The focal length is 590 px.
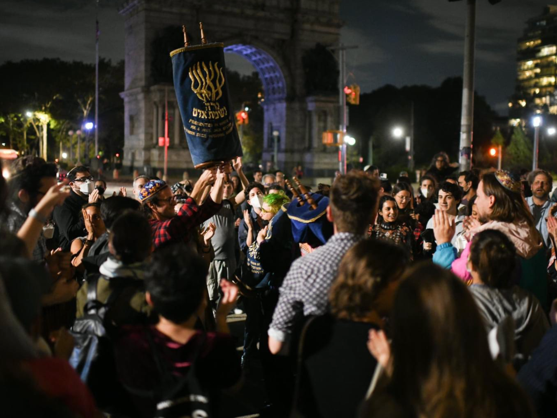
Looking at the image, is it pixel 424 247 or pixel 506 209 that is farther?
pixel 424 247

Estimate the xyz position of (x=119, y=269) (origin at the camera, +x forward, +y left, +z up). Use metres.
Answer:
(3.37, 0.90, -0.34)

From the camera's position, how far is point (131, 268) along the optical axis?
11.1 feet

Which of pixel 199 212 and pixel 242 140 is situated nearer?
pixel 199 212

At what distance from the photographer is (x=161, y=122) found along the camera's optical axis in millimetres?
42438

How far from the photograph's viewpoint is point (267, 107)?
50.6 meters

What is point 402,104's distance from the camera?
79.0 meters

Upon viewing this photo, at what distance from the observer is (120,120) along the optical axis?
67.9 m

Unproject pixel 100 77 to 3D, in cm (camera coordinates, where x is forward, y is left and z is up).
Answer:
(5957, 1789, 1326)

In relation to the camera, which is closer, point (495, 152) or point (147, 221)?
point (147, 221)

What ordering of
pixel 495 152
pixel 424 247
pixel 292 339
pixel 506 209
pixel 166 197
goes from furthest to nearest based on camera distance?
pixel 495 152
pixel 424 247
pixel 166 197
pixel 506 209
pixel 292 339

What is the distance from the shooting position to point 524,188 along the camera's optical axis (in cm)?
1071

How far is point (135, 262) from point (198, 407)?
1053 mm

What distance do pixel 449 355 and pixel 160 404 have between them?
136 centimetres

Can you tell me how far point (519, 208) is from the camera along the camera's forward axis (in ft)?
14.7

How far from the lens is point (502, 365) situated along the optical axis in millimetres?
2272

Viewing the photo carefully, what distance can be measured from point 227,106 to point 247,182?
2652mm

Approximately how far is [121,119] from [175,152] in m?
27.5

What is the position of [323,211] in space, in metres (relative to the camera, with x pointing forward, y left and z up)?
(4.35, -0.33, -0.02)

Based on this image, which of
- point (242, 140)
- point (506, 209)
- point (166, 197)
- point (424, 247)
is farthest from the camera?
point (242, 140)

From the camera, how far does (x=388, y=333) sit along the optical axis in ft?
9.18

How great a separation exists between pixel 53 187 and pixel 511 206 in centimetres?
325

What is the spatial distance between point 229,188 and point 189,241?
77.3 inches
